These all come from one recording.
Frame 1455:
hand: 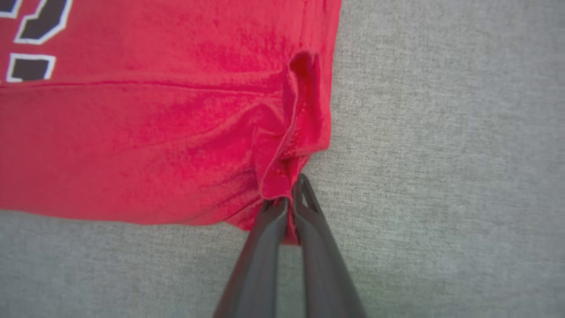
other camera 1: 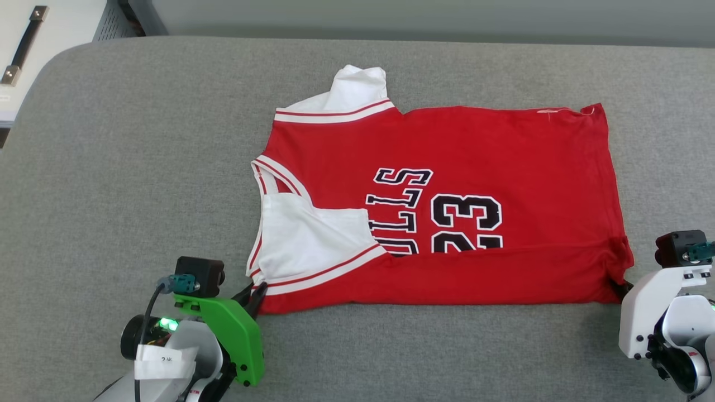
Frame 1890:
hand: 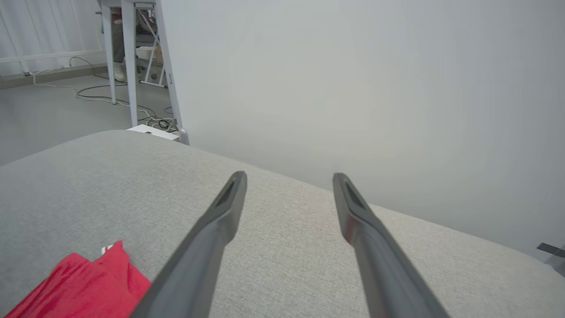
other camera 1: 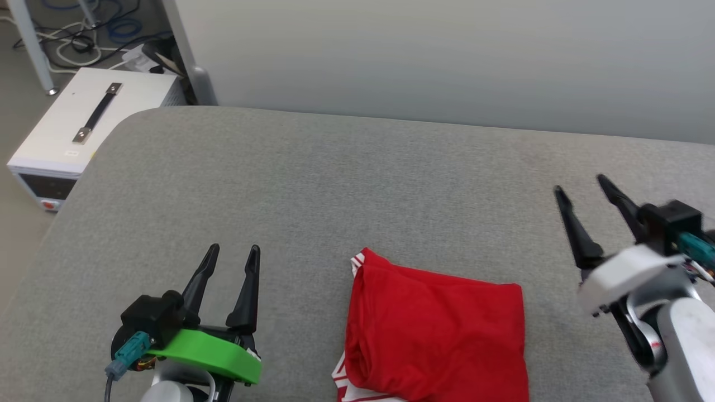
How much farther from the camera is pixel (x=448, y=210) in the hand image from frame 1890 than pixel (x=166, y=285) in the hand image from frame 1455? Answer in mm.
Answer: 420 mm
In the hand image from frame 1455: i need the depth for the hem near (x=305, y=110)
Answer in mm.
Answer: approx. 93 mm
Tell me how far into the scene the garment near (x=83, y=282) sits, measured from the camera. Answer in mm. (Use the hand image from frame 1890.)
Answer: approx. 211 mm
